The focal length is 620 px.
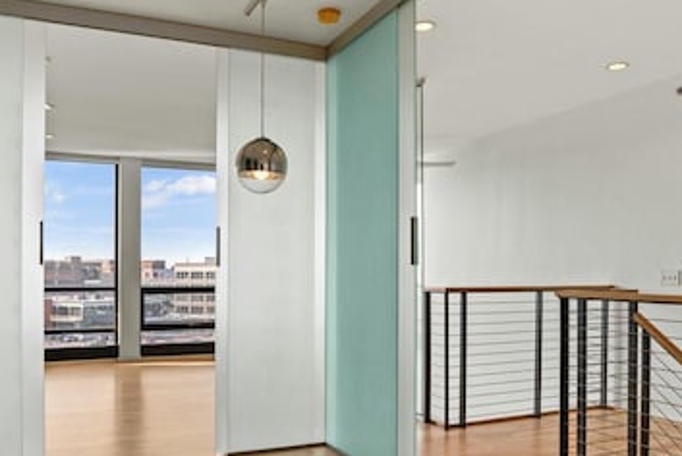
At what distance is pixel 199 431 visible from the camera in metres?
4.40

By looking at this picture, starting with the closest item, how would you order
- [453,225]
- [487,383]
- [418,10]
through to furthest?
[418,10], [487,383], [453,225]

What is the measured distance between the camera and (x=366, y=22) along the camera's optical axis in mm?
3799

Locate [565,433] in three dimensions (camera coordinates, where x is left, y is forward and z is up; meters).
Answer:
(-1.31, 3.61, -1.21)

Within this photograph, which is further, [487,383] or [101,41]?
[487,383]

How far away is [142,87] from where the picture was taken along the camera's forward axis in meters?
5.33

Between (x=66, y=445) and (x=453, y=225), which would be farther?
(x=453, y=225)

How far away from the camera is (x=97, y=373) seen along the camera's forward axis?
7126 mm

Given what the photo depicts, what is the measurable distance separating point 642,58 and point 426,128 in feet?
7.61

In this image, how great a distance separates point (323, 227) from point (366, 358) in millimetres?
999

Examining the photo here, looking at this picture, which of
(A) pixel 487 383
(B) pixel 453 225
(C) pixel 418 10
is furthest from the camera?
(B) pixel 453 225

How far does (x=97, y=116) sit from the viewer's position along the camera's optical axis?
20.7 feet

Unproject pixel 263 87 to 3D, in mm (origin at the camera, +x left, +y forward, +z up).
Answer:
(517, 4123, 910)

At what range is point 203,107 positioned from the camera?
5.97 metres

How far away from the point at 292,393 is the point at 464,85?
9.06ft

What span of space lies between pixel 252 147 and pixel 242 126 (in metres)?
0.44

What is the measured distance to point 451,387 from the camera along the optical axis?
506 centimetres

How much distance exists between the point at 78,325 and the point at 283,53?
5863mm

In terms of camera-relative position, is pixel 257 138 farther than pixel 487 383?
No

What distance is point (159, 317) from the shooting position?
8819 millimetres

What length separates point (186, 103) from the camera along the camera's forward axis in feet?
19.1

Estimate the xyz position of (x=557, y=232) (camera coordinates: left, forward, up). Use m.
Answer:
(-2.10, 6.18, -0.06)

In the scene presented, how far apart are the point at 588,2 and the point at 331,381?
272 centimetres
